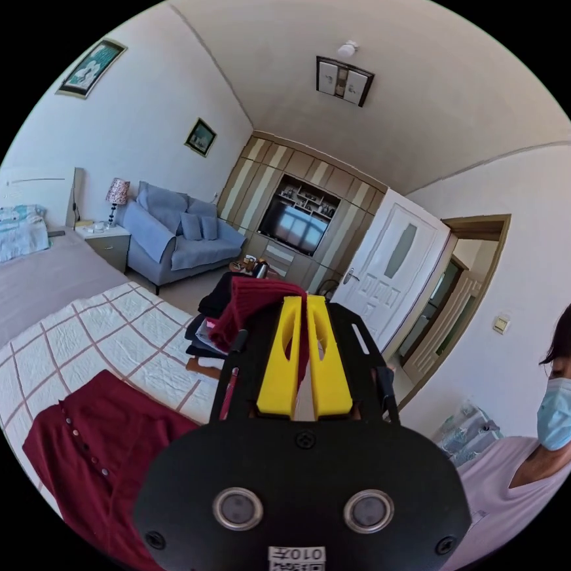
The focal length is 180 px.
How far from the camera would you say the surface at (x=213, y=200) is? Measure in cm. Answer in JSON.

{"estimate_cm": 375.1}

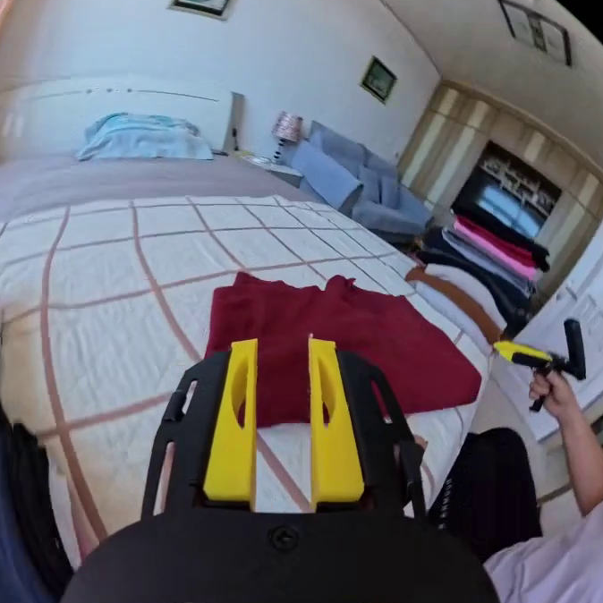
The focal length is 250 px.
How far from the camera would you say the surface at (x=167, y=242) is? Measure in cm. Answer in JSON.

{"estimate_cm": 52.9}

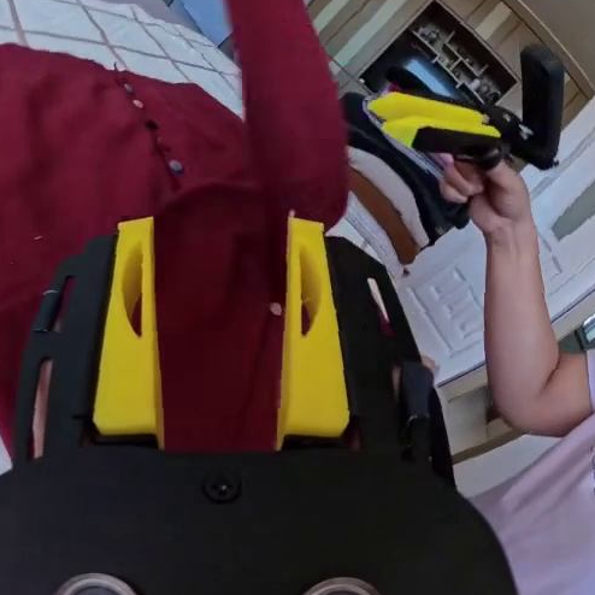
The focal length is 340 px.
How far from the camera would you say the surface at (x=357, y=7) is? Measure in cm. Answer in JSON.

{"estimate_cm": 333.8}

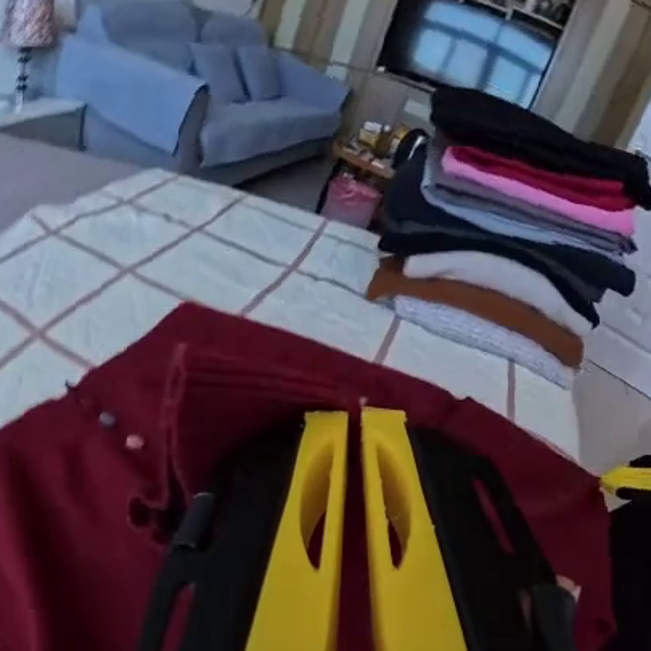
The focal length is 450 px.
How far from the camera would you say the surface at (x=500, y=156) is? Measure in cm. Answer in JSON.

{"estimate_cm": 61.0}

